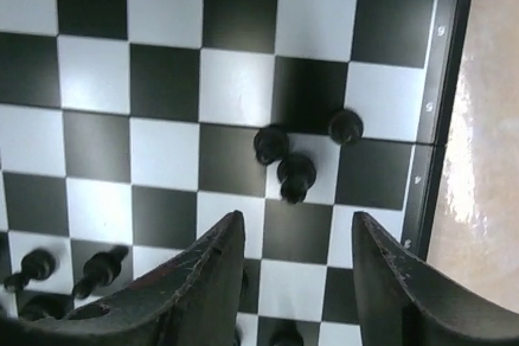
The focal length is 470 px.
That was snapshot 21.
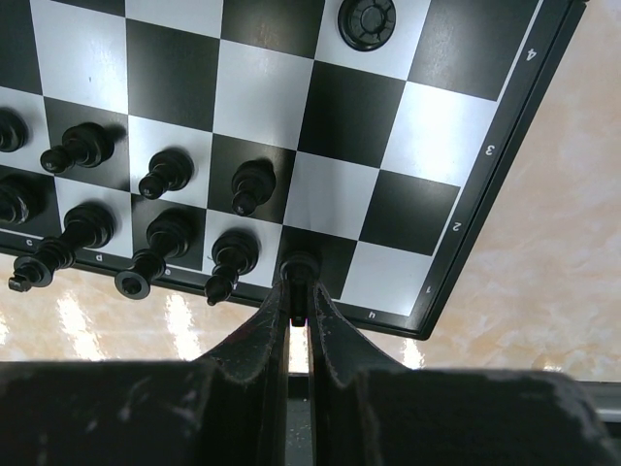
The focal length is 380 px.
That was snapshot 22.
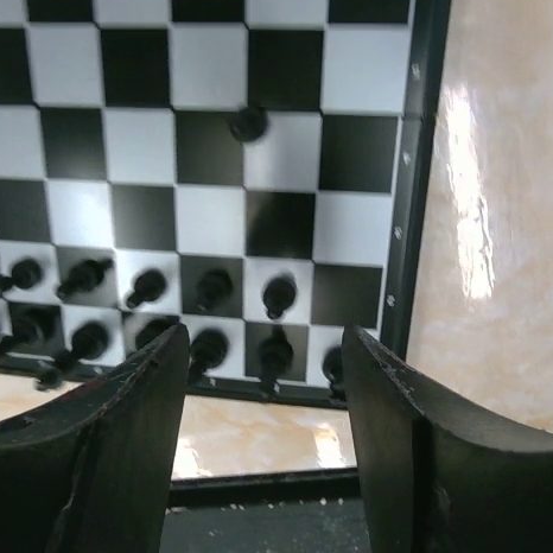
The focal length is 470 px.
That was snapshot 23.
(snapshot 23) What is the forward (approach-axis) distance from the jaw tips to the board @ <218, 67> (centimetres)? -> approx. 10.6 cm
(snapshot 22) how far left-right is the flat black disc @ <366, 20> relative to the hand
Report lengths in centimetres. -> 2.1 cm to the right
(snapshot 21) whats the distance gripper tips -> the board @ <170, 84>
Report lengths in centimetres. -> approx. 9.4 cm
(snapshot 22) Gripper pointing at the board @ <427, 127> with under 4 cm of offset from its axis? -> no
